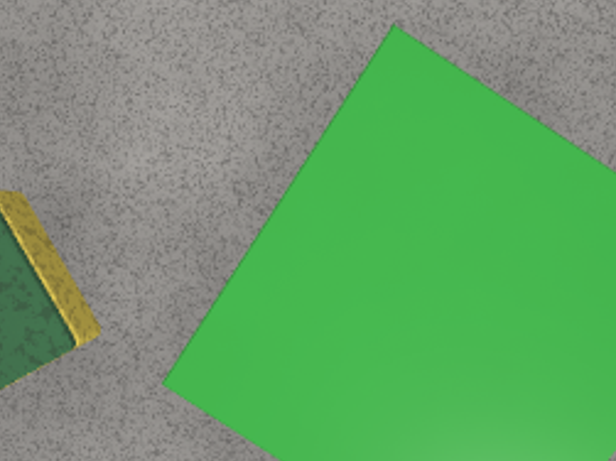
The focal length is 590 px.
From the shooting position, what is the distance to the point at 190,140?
0.753 feet

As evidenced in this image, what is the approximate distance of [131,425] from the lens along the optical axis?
0.230m

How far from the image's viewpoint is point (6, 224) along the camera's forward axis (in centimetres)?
20.0

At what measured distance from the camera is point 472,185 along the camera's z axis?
7.72 inches

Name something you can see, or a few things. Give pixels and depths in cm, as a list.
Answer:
- box [452, 312]: 19.6 cm

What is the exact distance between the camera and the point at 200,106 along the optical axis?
0.230m

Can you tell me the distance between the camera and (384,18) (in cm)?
23.0
